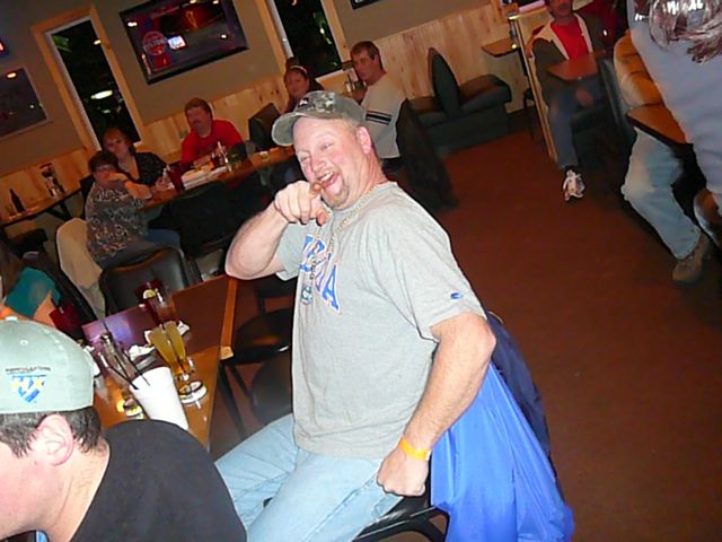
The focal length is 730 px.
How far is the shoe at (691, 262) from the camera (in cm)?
312.5
